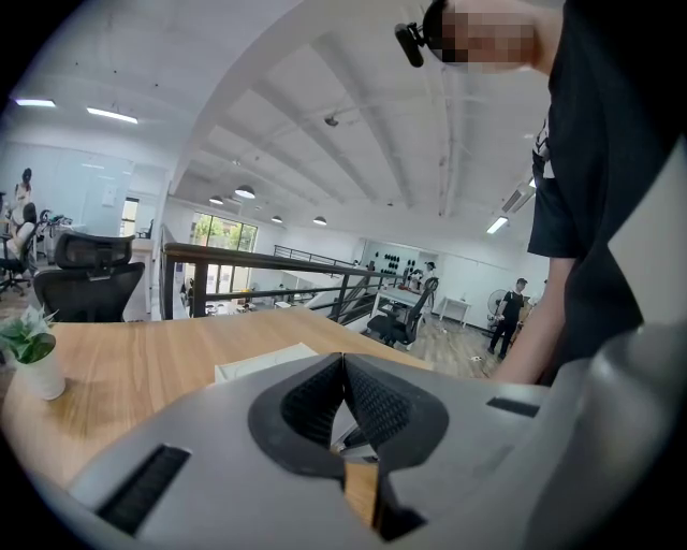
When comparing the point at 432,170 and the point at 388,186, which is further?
the point at 388,186

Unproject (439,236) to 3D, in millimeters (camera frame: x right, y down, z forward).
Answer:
(3213, -1324, 4981)

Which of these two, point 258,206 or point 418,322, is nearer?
point 418,322

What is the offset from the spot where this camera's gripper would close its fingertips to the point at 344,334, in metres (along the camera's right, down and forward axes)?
(-0.012, 0.234, 0.652)

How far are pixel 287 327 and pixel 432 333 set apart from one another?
3692 millimetres

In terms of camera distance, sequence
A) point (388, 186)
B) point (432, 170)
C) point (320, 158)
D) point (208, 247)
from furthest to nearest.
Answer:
point (388, 186) → point (320, 158) → point (432, 170) → point (208, 247)

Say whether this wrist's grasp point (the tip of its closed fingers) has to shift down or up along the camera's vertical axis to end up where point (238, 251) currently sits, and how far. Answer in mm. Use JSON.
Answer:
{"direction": "up", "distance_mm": 181}

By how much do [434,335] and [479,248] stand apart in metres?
3.453

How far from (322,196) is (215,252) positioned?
19.247 feet

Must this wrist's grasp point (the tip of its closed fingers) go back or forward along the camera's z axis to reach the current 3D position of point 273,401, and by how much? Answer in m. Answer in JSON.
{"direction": "back", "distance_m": 0.059}

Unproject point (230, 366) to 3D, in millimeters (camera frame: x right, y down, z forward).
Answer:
(-251, 200, 284)

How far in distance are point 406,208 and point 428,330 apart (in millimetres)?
4164

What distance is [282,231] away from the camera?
6.179 meters

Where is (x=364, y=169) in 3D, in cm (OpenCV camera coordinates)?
(53.0, -291.0, 394.1)

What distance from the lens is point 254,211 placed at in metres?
5.768

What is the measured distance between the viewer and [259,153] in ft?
11.221

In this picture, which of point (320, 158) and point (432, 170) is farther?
point (320, 158)

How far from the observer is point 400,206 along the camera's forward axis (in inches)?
214.85

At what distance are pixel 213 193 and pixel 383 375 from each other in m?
7.569

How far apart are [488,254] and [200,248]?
6.475 meters

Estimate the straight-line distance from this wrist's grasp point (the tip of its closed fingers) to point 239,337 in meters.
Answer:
0.576

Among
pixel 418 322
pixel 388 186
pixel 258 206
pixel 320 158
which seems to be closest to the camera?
pixel 418 322

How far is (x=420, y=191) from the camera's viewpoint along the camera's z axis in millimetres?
4266

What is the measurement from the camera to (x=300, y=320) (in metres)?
0.797

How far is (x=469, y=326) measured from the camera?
4.321 metres

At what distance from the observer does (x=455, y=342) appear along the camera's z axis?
10.111 feet

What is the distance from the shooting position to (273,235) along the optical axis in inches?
240.44
